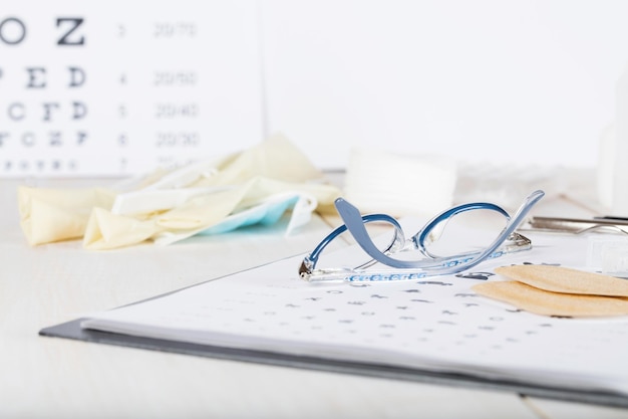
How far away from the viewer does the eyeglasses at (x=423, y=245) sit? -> ~89.1cm
